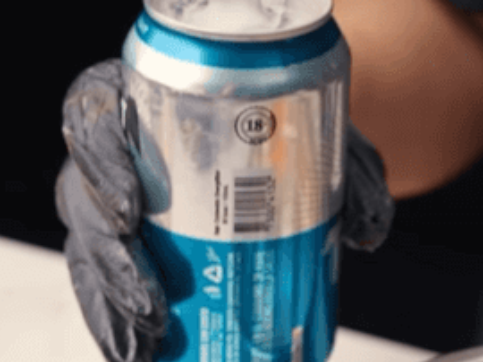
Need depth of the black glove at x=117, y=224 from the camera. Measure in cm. I'd say 57.1 centimeters.
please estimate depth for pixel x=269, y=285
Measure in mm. 582 millimeters.
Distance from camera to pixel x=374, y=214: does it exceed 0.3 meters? Yes.
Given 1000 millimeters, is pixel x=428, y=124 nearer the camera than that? Yes.
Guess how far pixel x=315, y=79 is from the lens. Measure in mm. The depth is 553 millimeters.
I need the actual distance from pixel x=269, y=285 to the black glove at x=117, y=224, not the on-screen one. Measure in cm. Just about 4.9 centimeters.
